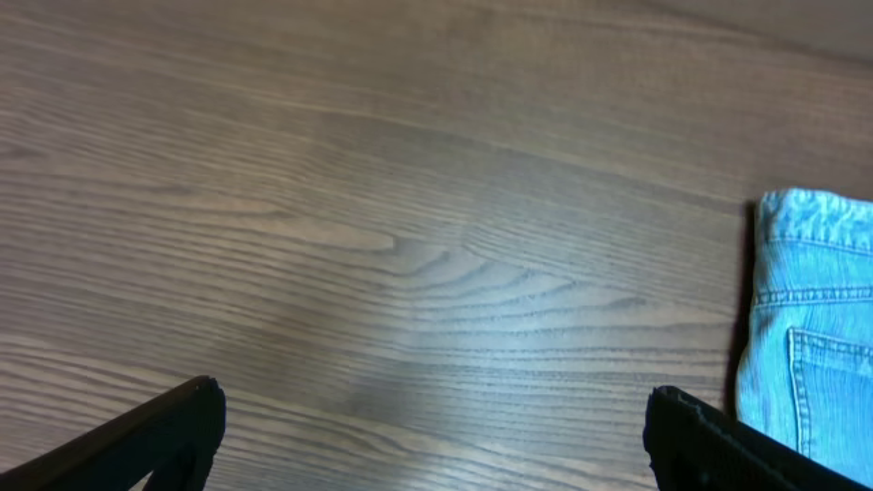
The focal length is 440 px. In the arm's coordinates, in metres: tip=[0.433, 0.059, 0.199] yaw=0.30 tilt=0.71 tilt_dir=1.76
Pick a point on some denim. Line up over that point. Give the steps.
Denim: at (805, 377)
Spot straight below the gripper: (404, 372)
Offset right in the picture ≈ 0.276 m
Offset up in the picture ≈ -0.001 m
Picture right, in the arm's axes = (cos(yaw), sin(yaw)) = (cos(0.30), sin(0.30)) = (0.955, 0.296)
Picture up, in the arm's axes = (-sin(yaw), cos(yaw)) = (-0.296, 0.955)
Move = offset right · picture right + offset up · picture up = 0.276 · (0.955, 0.296) + (-0.001) · (-0.296, 0.955) = (0.264, 0.081) m
Target = tip + move = (0.433, 0.059) + (0.264, 0.081) = (0.697, 0.140) m
Distance to move = √(0.264² + 0.081²) = 0.276 m
Lined up before moving (within 0.02 m)? 0.276 ≥ 0.02, so no
